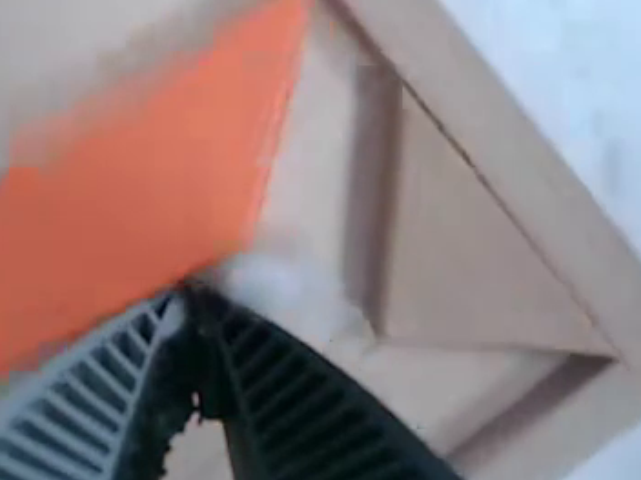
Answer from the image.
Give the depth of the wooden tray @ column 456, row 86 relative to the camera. 11.7 centimeters
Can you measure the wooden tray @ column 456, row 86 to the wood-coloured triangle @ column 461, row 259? 2.5 centimeters
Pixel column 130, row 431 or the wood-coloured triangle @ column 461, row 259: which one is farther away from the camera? The wood-coloured triangle @ column 461, row 259
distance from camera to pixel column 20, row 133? 11.4 centimeters
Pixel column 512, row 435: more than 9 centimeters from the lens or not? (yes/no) Yes
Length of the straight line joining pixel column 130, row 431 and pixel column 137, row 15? 5.6 centimeters
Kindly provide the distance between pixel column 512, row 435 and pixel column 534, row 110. 5.0 centimeters
